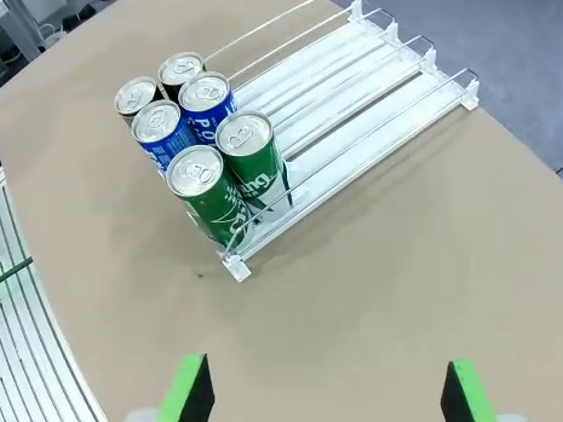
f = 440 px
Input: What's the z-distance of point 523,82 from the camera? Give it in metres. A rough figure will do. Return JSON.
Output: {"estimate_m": 1.60}
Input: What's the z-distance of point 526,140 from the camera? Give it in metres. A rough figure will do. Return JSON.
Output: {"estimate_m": 1.47}
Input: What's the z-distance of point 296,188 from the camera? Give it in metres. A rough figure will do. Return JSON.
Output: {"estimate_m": 0.49}
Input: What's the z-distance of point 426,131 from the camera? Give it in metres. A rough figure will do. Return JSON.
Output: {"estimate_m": 0.52}
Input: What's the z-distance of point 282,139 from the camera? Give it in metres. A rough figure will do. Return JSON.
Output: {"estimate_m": 0.54}
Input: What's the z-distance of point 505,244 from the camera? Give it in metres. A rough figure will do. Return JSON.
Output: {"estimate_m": 0.44}
